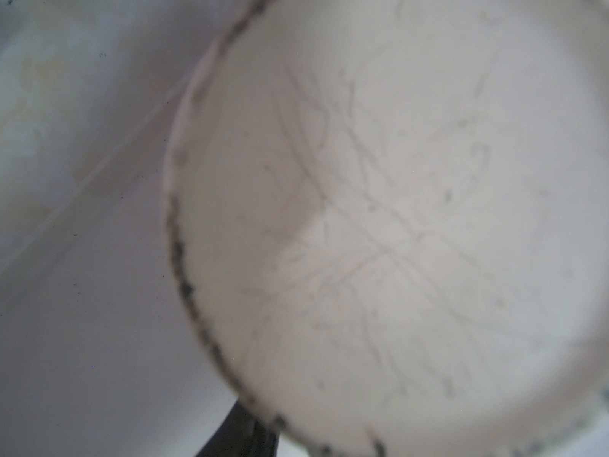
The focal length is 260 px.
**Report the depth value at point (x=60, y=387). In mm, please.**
150mm

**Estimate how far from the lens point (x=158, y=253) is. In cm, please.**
13.9cm

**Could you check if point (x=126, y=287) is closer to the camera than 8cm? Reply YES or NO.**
NO

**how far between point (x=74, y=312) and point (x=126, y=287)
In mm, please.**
32mm

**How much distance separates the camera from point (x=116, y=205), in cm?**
14.0cm

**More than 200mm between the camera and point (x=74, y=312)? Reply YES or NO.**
NO

